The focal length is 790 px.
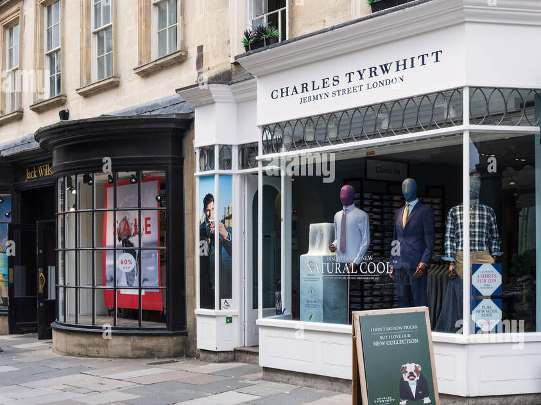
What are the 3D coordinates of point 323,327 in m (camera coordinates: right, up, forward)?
(0.64, -1.52, 9.65)

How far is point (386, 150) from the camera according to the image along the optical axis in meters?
9.53

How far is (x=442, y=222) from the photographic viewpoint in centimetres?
882

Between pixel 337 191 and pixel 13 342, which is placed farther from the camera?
pixel 13 342

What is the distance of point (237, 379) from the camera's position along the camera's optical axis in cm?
1050

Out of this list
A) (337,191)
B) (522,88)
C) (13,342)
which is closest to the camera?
(522,88)

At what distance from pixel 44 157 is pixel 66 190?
234 cm

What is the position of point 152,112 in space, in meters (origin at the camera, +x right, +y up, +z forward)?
(-1.98, 1.52, 13.40)

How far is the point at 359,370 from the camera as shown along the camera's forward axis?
728 centimetres

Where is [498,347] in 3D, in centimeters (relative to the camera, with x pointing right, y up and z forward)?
(230, -147, 793)

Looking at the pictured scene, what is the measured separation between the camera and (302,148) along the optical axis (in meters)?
10.3

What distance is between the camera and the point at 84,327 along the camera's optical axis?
1332 cm

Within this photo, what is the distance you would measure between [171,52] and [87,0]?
3.25 m

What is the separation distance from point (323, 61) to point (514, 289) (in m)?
3.64

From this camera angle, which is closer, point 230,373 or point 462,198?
point 462,198

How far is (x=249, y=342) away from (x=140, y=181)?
3.22 metres

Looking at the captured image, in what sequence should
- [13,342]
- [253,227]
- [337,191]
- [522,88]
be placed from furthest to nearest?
[13,342]
[253,227]
[337,191]
[522,88]

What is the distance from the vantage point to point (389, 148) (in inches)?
372

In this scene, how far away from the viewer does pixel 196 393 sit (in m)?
9.64

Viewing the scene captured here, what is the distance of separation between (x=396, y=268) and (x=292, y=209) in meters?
1.96

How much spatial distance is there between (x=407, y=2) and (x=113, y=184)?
246 inches

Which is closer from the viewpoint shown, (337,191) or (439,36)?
(439,36)

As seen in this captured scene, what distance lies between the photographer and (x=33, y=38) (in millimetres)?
17268
